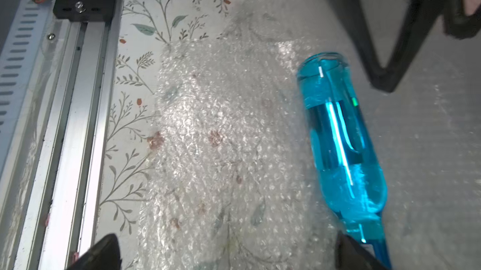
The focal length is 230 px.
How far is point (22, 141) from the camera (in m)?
0.23
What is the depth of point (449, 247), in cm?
22.2
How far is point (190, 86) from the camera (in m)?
0.27
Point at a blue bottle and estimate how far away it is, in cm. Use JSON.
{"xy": [350, 174], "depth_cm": 18.7}
